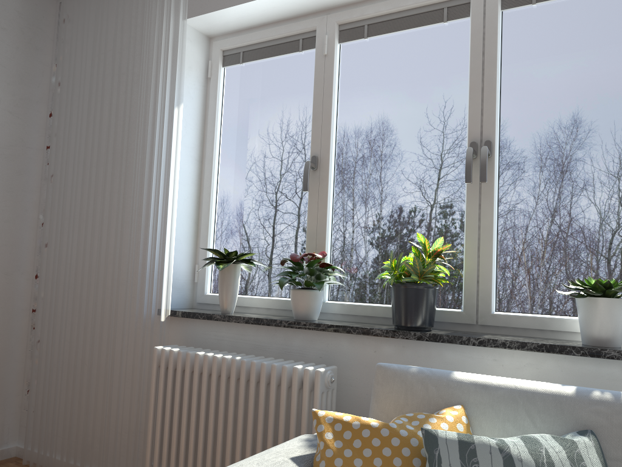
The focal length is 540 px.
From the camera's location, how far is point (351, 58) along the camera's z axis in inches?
102

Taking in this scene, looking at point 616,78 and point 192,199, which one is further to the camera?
point 192,199

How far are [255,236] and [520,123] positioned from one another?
53.7 inches

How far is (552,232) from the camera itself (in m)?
2.08

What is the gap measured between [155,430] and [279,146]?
147cm

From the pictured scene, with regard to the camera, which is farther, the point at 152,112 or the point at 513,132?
the point at 152,112

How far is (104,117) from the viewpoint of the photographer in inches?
116

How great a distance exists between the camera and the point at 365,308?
2.40m

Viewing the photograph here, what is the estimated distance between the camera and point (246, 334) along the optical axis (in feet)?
8.02

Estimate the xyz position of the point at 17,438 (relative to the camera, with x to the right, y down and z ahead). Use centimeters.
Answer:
(-174, 116, 321)

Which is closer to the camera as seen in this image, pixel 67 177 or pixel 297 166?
pixel 297 166

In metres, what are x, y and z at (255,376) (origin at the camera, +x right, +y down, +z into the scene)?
(-0.22, 0.53, 2.15)

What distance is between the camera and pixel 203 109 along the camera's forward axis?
2.99 meters

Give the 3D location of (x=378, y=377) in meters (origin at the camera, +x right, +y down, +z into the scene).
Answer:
(0.22, 0.44, 1.78)

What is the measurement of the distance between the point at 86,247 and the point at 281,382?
149 cm

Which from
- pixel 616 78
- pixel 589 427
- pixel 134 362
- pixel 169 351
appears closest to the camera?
pixel 589 427

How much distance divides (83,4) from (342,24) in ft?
5.27

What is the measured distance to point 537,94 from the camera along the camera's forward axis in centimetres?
216

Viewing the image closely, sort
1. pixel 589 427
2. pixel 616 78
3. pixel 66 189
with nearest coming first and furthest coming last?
pixel 589 427 < pixel 616 78 < pixel 66 189

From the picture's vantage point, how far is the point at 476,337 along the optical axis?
1911mm

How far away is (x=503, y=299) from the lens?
2.15 m

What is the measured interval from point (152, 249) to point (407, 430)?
5.52 ft

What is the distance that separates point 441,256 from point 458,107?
0.68 m
